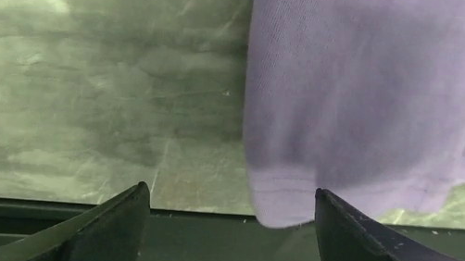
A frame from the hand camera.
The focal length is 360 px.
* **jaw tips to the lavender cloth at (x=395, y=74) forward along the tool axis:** 2.6 centimetres
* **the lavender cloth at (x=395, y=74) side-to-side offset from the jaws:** Right: 6.1 centimetres
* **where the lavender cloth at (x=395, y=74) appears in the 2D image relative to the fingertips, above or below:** Above
